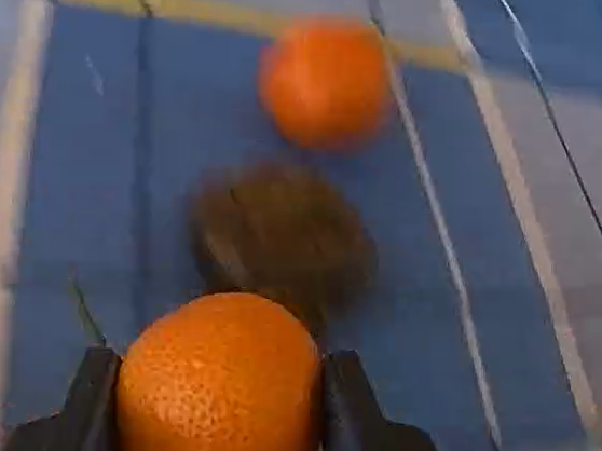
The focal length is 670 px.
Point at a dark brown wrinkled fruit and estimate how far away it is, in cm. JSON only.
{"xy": [274, 232], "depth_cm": 15.6}
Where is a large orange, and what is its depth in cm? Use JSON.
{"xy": [220, 383], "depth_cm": 9.8}
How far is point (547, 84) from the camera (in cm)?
26.6
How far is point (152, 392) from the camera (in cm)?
9.9
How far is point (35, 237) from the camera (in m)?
0.17
